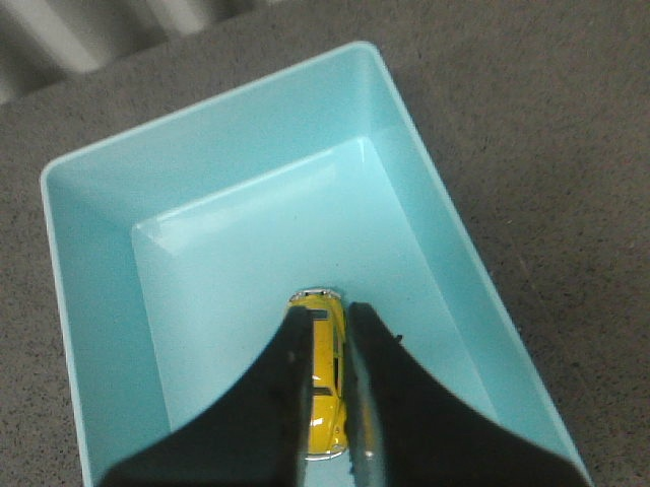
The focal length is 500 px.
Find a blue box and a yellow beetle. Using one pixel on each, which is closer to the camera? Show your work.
Blue box: pixel (177, 217), depth ~ 41.1 cm
Yellow beetle: pixel (328, 335), depth ~ 31.4 cm
Compare the depths: 31.4 < 41.1
Closer to the camera: yellow beetle
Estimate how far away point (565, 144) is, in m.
0.40
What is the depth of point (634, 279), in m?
0.36
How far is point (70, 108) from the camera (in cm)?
47.1
